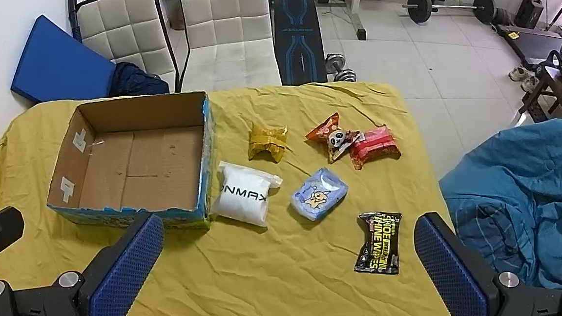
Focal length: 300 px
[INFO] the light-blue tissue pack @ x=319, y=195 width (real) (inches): 4
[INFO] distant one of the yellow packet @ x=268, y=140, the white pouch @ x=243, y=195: yellow packet
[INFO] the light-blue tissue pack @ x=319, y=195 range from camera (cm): 53
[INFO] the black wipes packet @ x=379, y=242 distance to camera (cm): 49
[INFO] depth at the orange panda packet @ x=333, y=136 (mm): 599
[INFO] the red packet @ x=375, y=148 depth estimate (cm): 59
